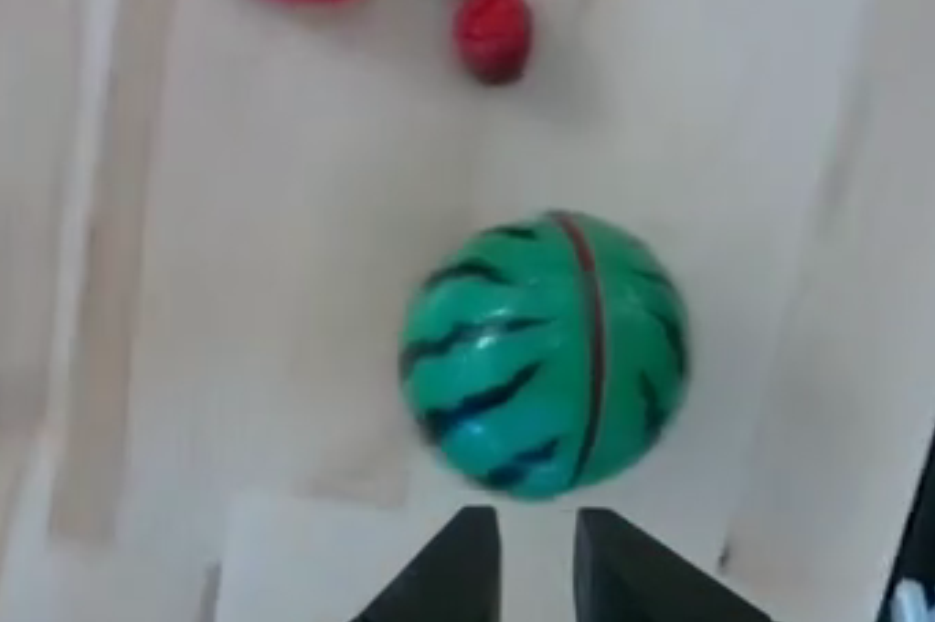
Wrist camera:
**Question:** Is the small red berry farther than 300 mm from the gripper's fingertips by straight-line distance?
**Answer:** No

**Question:** To head to the small red berry, should the watermelon ball move down or up in the image?
**Answer:** up

